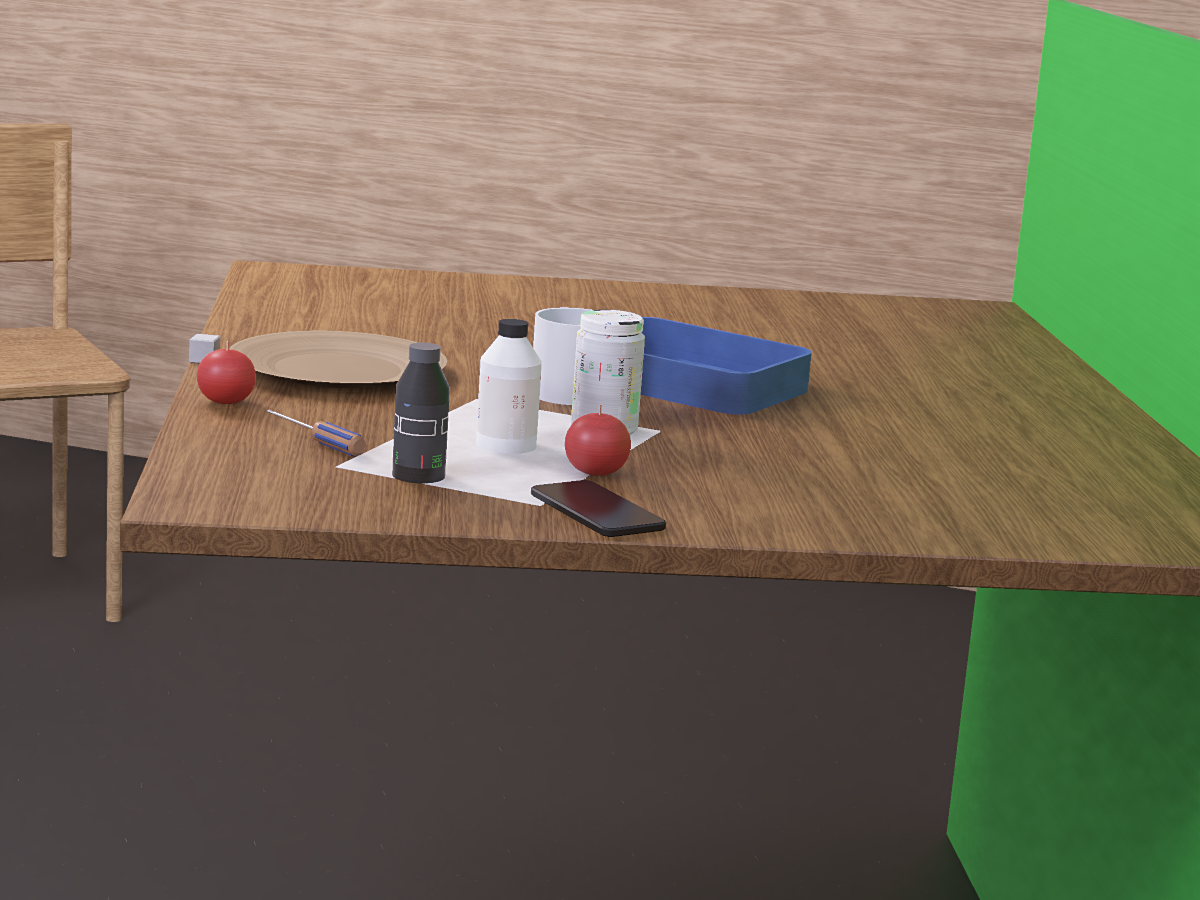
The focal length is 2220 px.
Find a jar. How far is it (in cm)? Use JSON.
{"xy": [609, 366], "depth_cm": 229.9}
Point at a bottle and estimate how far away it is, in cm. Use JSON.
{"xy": [421, 418], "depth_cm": 210.5}
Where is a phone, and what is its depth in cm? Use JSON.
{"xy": [598, 508], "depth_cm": 205.8}
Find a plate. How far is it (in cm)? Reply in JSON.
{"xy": [330, 357], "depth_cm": 256.7}
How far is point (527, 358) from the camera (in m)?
2.23
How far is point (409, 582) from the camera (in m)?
4.37
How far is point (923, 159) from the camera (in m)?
4.38
